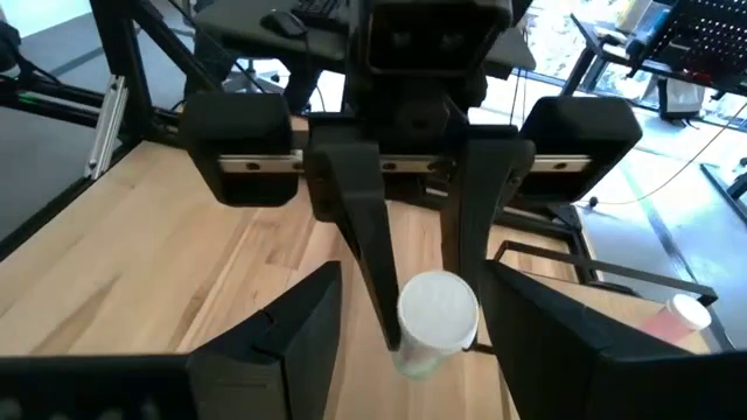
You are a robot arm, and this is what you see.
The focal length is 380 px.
Operator: Do we move right or left to line up with the white cap at column 683, row 305? Format: JSON
Robot: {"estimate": "right"}
Operator: how far is the white cap at column 683, row 305 in front of gripper along the direction its pointing
I need it in centimetres. Round it. Format: JSON
Robot: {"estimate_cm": 14}
